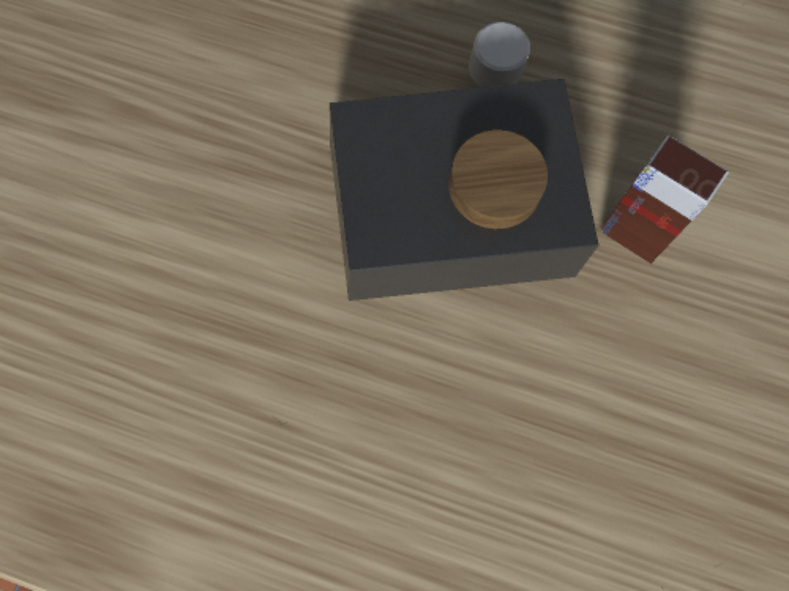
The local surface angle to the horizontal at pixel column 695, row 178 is 0°.
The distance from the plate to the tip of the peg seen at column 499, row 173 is 1.3 centimeters.
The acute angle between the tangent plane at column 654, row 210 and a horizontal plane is 90°.
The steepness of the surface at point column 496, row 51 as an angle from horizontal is 0°.
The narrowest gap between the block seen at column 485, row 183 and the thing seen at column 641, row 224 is 1.4 centimeters.
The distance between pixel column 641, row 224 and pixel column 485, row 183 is 7.4 centimeters.
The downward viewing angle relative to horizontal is 74°.
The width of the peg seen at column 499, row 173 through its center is 3.8 centimeters.
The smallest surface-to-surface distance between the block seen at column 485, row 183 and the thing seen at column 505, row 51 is 1.8 centimeters.
